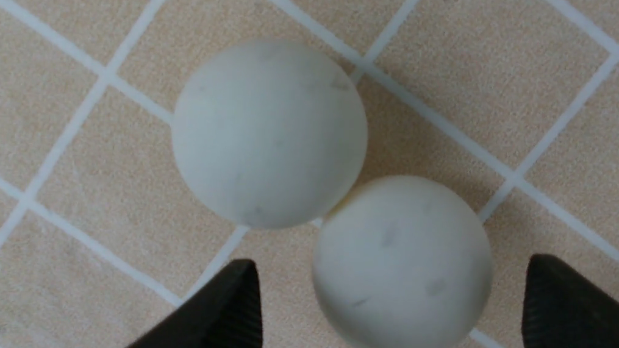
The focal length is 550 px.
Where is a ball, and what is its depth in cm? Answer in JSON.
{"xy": [269, 123], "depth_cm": 10.1}
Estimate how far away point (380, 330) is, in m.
0.11
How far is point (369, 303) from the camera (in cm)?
10.6
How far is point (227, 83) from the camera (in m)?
0.10
